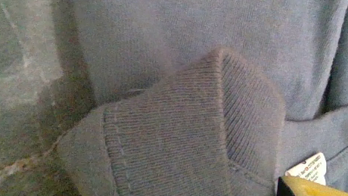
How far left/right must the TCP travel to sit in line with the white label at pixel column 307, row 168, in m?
0.040 metres right

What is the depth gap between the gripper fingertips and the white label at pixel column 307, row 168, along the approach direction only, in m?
~0.028 metres

